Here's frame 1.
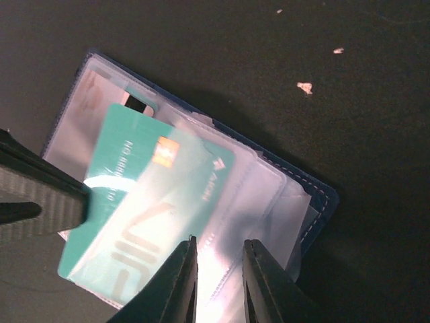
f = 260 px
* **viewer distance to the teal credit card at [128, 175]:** 107 millimeters.
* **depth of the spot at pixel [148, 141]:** 104 millimeters.
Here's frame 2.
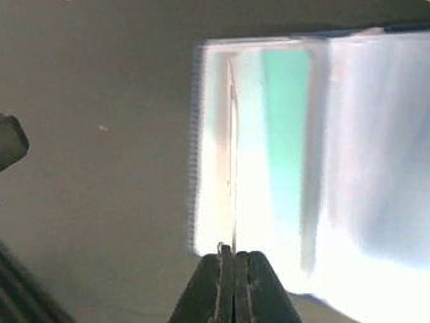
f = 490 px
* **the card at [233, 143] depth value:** 205 millimeters.
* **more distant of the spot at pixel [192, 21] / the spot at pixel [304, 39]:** The spot at pixel [192, 21].
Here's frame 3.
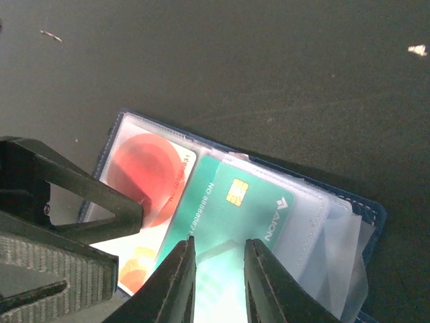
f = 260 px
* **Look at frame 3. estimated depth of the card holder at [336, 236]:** 102 millimeters.
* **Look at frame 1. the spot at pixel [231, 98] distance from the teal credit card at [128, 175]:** 57 millimeters.
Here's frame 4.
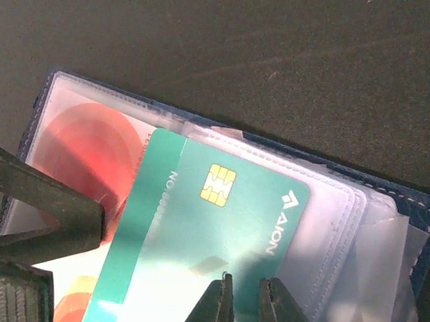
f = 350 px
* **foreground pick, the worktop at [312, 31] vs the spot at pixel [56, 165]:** The worktop at [312, 31].
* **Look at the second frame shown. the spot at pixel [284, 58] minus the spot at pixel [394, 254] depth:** 28 millimeters.
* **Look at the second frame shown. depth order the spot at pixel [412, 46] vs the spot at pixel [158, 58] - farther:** The spot at pixel [158, 58].
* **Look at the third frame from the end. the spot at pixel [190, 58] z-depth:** 239 millimeters.
